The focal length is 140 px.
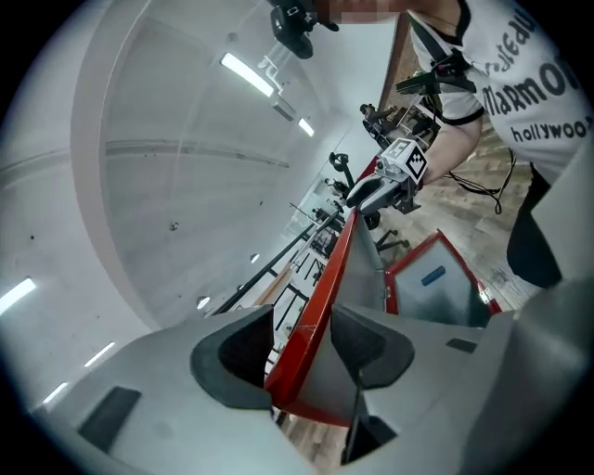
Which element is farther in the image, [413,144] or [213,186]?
[213,186]

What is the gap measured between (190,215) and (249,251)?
4.070 m

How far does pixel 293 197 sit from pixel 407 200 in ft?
19.384

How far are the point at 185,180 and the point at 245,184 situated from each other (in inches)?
81.74

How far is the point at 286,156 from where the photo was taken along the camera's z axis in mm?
4992

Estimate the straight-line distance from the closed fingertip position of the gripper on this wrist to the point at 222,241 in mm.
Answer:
6156

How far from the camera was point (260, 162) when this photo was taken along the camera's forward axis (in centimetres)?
397.9

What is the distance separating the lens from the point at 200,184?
9.486ft

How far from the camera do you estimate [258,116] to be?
8.744 feet

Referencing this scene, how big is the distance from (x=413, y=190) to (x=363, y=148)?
5800 mm

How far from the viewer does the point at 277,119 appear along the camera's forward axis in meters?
3.197

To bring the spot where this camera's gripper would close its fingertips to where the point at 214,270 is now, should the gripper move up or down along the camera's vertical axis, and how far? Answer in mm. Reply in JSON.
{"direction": "down", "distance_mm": 1517}

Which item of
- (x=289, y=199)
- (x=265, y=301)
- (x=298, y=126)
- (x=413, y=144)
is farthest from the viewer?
(x=289, y=199)

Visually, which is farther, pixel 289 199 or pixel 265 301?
pixel 289 199

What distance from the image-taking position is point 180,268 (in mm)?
3924

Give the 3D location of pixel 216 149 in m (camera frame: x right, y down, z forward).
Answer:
(-1.745, -1.827, 2.411)

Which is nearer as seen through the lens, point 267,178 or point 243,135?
point 243,135

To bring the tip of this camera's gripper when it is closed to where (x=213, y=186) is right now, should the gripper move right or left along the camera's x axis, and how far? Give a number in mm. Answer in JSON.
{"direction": "left", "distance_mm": 2328}

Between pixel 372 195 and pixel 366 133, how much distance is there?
6.011 metres

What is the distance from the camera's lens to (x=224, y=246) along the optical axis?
5670mm

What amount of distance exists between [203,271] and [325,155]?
6912mm

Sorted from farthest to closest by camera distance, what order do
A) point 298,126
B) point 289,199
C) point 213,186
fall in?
point 289,199, point 298,126, point 213,186

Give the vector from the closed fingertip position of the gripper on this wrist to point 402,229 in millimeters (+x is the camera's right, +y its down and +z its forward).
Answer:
(1149, -133, 1271)

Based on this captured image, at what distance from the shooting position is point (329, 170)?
525.5cm

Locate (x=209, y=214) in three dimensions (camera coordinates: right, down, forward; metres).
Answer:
(-2.763, -0.669, 3.818)

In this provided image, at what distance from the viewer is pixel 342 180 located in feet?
17.218

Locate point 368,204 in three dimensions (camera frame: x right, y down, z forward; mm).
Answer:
(141, -66, 266)
